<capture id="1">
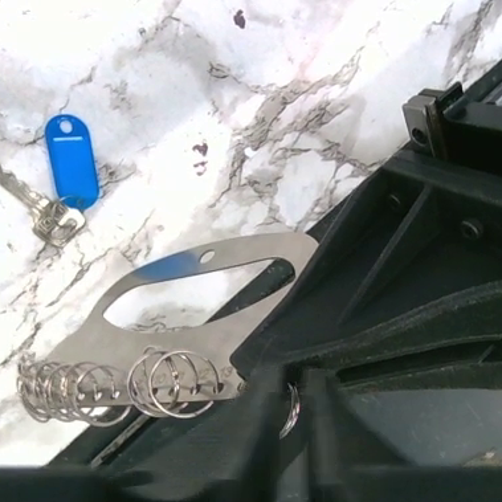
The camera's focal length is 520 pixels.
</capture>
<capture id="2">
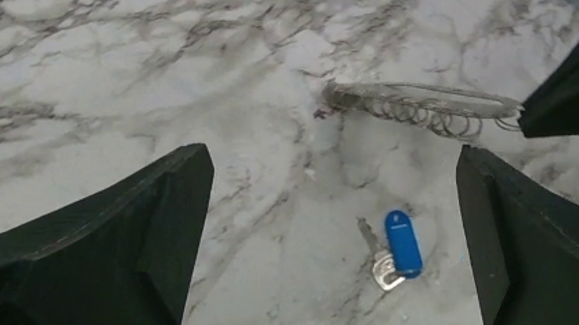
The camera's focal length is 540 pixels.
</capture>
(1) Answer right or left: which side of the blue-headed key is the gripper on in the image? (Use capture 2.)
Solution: Left.
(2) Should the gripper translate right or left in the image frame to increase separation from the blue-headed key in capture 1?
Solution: Right.
